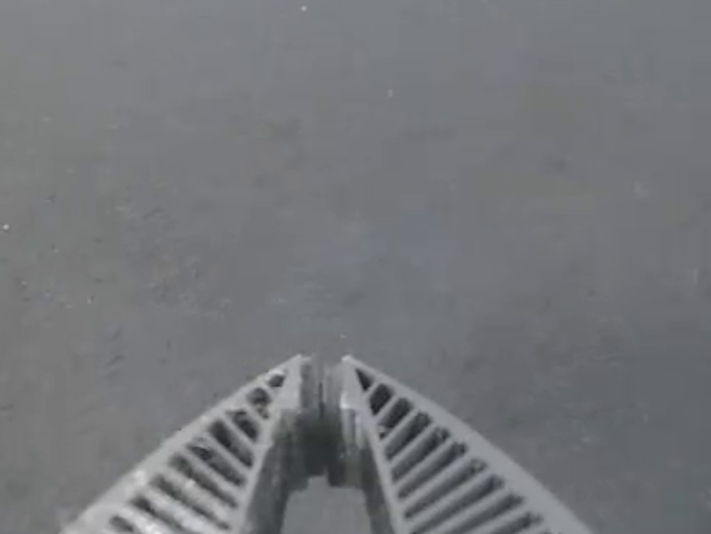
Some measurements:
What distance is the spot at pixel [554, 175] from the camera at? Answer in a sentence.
From the viewpoint of this photo, the spot at pixel [554, 175] is 0.231 meters away.

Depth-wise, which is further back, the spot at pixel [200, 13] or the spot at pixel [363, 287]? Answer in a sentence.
Comparing how far the spot at pixel [200, 13] and the spot at pixel [363, 287] are from the camera, the farther is the spot at pixel [200, 13].

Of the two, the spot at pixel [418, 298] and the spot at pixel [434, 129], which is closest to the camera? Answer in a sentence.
Of the spot at pixel [434, 129] and the spot at pixel [418, 298], the one nearer the lens is the spot at pixel [418, 298].

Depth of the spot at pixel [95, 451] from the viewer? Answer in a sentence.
The camera is separated from the spot at pixel [95, 451] by 0.225 meters.

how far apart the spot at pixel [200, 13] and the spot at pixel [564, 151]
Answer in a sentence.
The 3D distance between the spot at pixel [200, 13] and the spot at pixel [564, 151] comes to 0.168 meters.

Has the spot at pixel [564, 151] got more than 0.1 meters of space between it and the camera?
Yes

